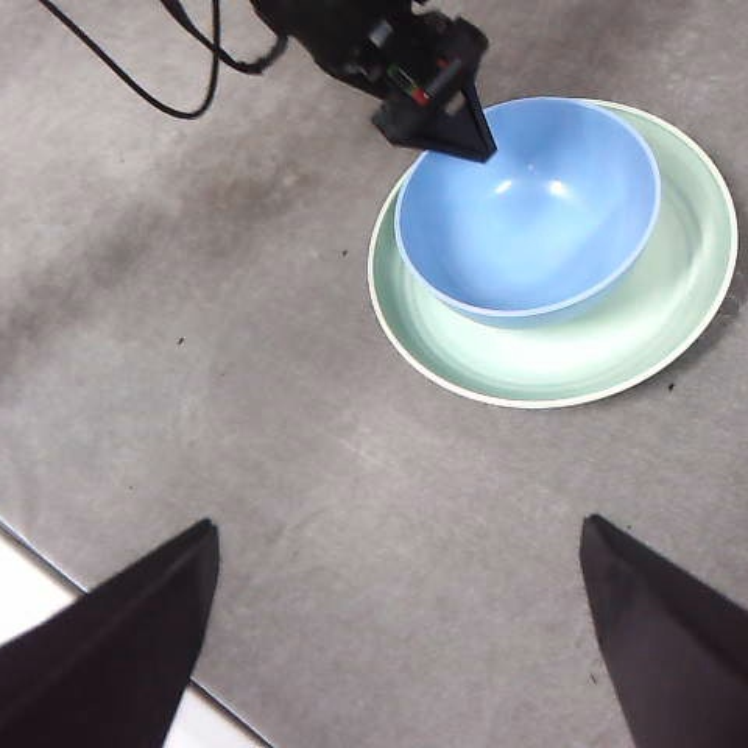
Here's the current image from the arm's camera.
The blue bowl at 516,237 lies to the gripper's right.
The green plate at 589,357 is located 11.1 inches from the end effector's fingertips.
In the gripper's forward direction, the gap from the tips to the blue bowl at 516,237 measures 12.7 inches.
